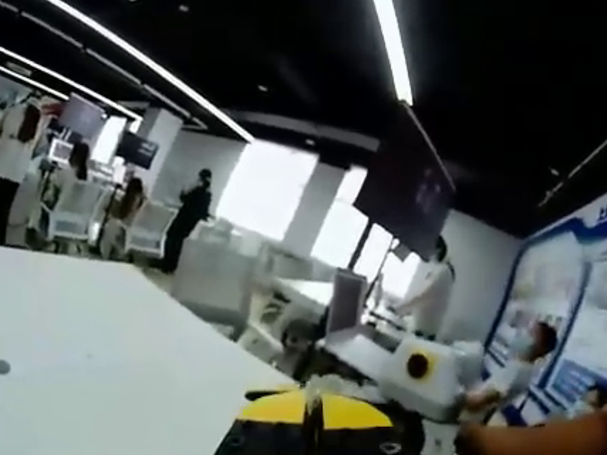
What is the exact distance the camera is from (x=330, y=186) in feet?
16.896

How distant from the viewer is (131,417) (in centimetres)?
37.0

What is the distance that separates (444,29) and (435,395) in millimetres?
2356

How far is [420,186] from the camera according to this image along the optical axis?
0.956m

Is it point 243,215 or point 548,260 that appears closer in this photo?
point 548,260

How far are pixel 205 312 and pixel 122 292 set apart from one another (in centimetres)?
67.4

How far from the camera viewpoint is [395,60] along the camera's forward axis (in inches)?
69.49

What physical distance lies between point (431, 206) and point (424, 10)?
159.9 centimetres

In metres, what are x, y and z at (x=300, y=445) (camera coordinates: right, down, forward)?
(-0.001, 0.060, 0.067)

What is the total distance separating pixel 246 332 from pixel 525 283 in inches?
133.68

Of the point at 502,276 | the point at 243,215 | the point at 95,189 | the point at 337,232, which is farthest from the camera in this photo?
the point at 243,215

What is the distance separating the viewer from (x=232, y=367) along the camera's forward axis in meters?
0.716

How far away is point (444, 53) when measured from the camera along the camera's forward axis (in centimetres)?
191.5

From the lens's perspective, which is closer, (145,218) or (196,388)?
(196,388)

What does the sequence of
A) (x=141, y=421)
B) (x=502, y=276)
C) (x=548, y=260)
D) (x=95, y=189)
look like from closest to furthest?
1. (x=141, y=421)
2. (x=95, y=189)
3. (x=548, y=260)
4. (x=502, y=276)

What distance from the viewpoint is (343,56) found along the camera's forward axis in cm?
260.2

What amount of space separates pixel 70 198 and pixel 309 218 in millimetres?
3791

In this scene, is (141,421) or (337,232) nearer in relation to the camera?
(141,421)

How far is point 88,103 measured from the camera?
92.47 inches

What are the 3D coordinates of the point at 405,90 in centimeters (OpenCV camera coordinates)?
(77.2, -107.2, 205.7)

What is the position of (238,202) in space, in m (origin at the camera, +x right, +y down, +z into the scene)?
(-1.232, -0.476, 5.591)

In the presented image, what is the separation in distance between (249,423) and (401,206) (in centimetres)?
89.8

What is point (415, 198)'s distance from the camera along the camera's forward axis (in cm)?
95.6
